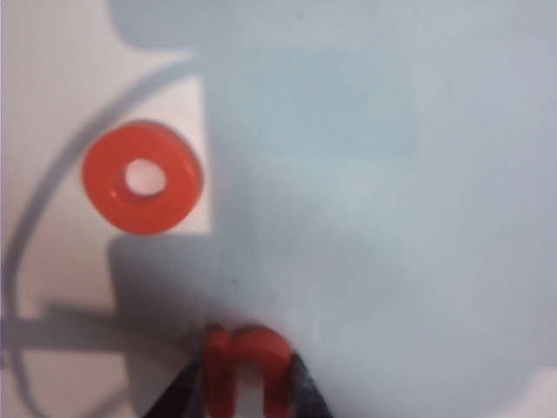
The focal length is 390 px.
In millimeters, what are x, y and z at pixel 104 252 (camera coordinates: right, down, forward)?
(-44, 11, 98)

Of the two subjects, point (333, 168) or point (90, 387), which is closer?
point (333, 168)

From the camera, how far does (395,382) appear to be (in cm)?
11.0

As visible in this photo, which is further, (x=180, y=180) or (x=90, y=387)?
(x=90, y=387)

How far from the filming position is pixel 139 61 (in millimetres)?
81

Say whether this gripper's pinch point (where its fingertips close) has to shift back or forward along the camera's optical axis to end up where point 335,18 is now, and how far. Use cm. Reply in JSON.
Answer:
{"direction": "back", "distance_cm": 1.9}

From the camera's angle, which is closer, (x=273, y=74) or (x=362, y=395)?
(x=273, y=74)

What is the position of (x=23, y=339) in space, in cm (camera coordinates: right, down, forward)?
(-7.1, 3.6, 10.9)

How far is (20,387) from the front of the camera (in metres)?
0.116

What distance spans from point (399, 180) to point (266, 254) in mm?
36

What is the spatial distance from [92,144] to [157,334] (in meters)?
0.052

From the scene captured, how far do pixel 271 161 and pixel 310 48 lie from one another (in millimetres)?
25

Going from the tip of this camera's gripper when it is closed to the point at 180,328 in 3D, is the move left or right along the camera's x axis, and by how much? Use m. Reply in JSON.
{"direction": "left", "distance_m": 0.019}

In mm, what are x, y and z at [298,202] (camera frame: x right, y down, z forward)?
(3, -1, 92)

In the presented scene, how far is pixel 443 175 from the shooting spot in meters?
0.088

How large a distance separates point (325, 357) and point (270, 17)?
0.277ft

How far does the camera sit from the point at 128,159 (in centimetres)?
8.4

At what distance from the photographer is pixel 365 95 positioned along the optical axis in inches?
3.24

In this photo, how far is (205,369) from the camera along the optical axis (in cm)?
9.4

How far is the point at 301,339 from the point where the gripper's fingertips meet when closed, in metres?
0.017

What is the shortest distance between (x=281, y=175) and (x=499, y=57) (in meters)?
0.050

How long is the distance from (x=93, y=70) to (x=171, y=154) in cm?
2.3

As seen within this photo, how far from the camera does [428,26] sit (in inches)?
3.02

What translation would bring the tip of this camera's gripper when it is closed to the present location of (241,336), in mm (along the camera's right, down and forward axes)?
(-1, -6, 1)

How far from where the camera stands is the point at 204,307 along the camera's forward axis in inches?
4.07
